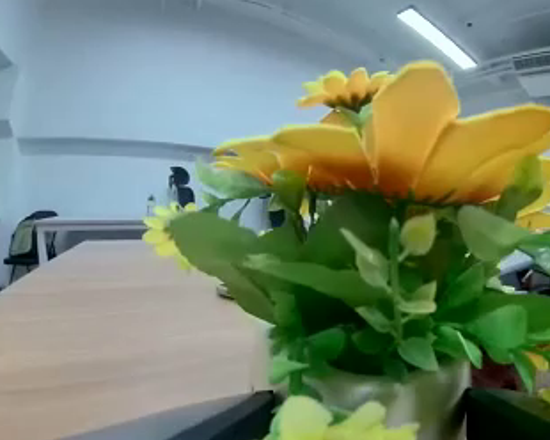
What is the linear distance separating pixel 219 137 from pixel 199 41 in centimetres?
111.3

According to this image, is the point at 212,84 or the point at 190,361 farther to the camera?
the point at 212,84

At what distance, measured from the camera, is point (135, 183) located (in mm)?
2972

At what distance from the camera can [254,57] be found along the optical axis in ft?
10.302

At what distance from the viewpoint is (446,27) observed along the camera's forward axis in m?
2.500

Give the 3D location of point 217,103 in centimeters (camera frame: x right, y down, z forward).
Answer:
(-68.3, -129.1, 308.9)

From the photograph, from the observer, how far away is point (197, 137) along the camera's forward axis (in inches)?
120.74

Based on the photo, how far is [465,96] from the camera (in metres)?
3.670

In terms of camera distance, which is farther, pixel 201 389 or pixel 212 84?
pixel 212 84

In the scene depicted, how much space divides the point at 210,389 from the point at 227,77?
3.426 m

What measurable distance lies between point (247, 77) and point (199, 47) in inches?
25.03

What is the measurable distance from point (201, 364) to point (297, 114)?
3.519 metres

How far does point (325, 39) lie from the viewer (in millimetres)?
3305

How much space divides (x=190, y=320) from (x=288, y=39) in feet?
12.439

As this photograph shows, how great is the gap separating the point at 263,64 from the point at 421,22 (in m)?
1.822

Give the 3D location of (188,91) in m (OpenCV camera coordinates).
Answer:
(-0.980, -1.384, 2.969)

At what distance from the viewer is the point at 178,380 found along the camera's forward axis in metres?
0.188

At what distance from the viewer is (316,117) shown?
349.6 centimetres

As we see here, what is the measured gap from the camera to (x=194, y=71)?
9.692ft

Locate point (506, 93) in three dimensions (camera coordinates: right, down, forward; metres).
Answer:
(3.344, -2.196, 2.996)

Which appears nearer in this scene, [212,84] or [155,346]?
[155,346]
